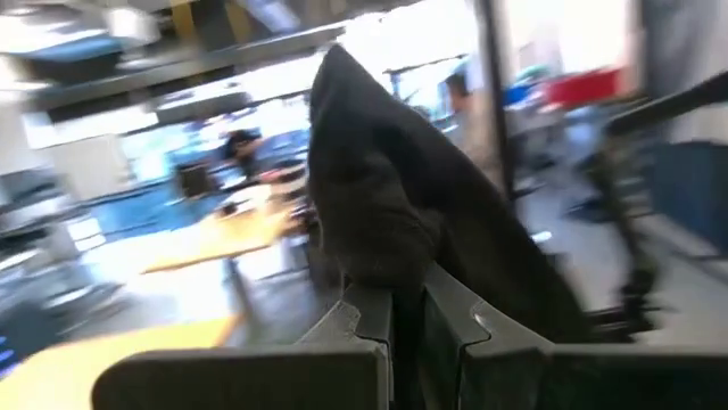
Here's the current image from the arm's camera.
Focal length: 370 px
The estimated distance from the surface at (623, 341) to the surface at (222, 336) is 96.9 centimeters.
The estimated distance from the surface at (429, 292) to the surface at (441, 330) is 1.2 centimeters.
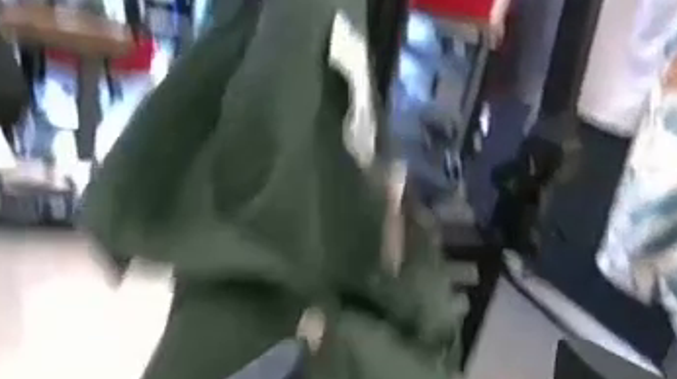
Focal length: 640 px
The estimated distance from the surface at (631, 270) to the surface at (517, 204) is 157.8 centimeters.
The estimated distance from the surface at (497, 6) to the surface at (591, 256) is 127.0 centimeters.
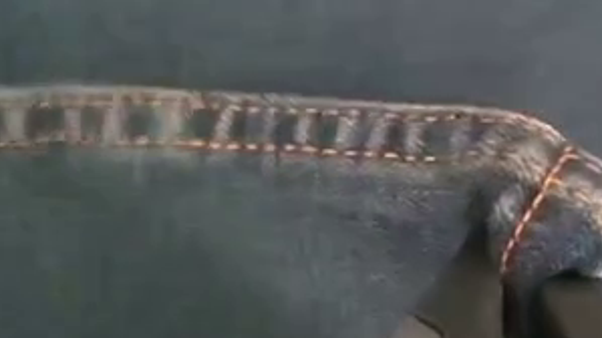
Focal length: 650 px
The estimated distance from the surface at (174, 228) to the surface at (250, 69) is 3.5 centimeters.
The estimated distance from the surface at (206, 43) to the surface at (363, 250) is 5.2 centimeters.
